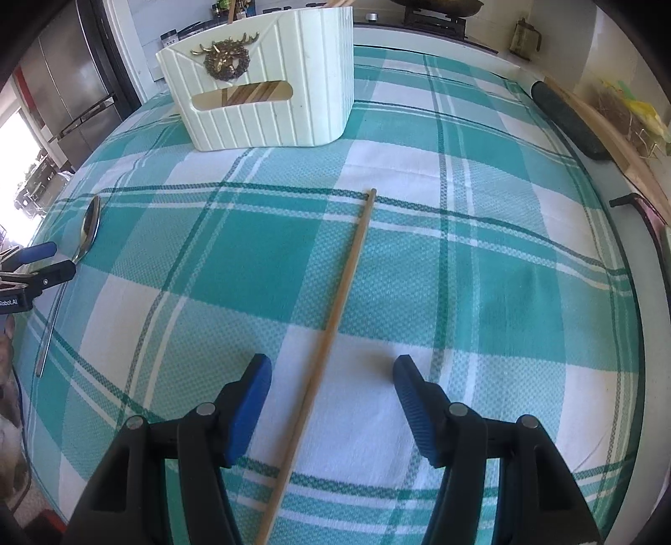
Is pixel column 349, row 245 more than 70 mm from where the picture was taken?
Yes.
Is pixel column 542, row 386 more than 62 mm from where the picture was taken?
Yes.
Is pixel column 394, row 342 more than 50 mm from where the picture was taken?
Yes.
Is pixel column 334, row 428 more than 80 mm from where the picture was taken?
Yes.
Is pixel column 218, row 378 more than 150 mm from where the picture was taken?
No.
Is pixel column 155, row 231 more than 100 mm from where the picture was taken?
Yes.
